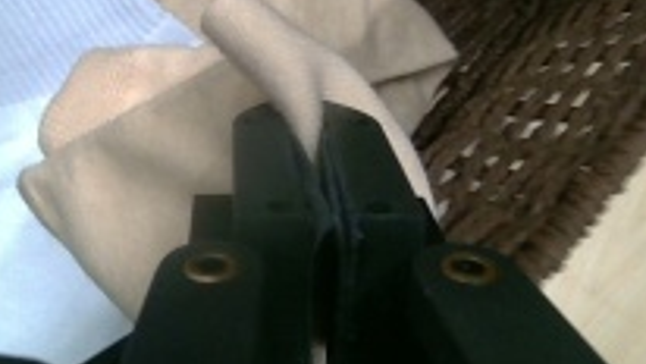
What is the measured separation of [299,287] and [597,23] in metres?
0.203

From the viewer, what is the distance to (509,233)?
0.191 m

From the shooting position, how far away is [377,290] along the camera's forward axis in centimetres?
8.2

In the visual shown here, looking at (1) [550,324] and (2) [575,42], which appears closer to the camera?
(1) [550,324]

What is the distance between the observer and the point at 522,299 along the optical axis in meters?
0.070

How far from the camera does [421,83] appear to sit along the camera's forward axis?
0.271 metres

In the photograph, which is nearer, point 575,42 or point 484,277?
point 484,277

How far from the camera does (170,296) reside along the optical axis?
6.6 centimetres

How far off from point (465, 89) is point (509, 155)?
3.07 inches

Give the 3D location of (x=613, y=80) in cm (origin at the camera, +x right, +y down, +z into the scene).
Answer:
(8.5, -3.1, 21.3)

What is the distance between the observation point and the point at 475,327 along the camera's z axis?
66 millimetres

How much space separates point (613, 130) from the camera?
7.65 inches

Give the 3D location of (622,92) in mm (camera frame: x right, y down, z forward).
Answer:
(84, -26, 204)

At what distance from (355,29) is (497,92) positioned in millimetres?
56

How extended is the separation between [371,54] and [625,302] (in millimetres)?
177

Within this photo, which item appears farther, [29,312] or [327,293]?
[29,312]

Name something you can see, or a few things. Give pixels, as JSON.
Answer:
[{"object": "beige sock", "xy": [199, 117]}]

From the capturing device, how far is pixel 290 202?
0.268ft
